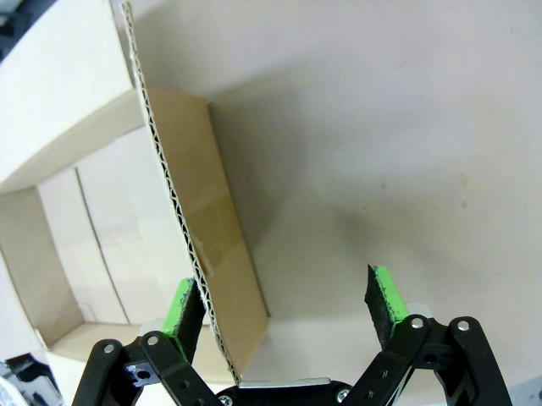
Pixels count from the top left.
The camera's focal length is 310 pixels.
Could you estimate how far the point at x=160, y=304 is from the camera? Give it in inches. 14.9 inches
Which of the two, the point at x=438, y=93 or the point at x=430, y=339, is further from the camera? The point at x=438, y=93
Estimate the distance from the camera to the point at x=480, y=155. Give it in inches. 9.3 inches
